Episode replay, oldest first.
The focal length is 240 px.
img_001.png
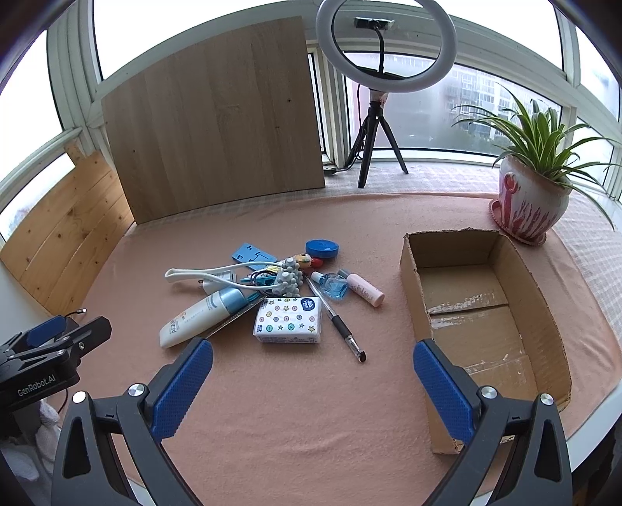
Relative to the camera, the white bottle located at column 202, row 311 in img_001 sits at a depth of 11.5 inches.
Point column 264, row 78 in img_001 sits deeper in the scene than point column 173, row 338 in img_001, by 3.4 inches.
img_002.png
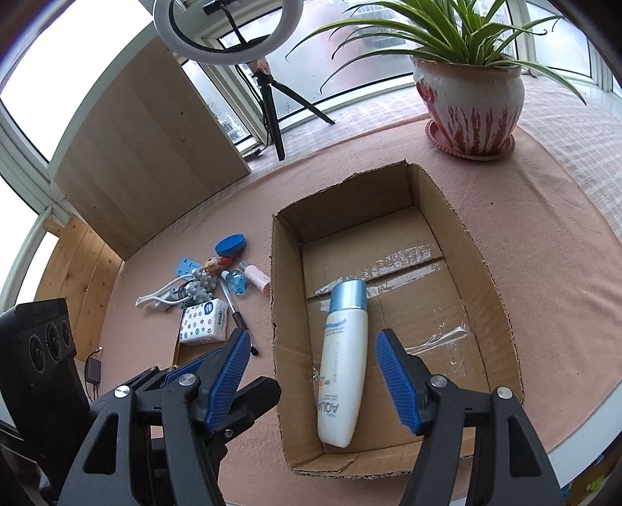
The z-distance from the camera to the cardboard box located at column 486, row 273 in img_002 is 5.5 inches.
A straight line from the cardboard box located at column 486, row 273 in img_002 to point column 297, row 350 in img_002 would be 6.7 inches long.
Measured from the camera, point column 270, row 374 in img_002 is 9.5 inches away.
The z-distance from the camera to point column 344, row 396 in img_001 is 9.0 inches.
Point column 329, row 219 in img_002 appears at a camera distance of 10.8 inches.
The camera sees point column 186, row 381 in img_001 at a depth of 3.1 inches.
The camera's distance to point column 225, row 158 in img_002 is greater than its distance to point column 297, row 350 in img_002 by 9.6 inches.
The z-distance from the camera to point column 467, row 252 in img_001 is 11.7 inches.
